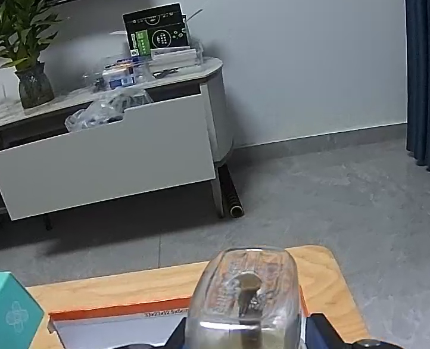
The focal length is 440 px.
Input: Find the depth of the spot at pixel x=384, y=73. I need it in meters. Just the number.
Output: 1.59
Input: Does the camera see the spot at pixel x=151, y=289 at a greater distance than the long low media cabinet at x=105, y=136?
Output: No
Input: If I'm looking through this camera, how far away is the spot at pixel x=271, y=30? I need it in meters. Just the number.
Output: 1.51
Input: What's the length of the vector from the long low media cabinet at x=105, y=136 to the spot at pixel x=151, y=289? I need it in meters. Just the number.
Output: 0.72
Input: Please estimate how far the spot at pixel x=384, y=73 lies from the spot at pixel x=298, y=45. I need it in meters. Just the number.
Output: 0.36
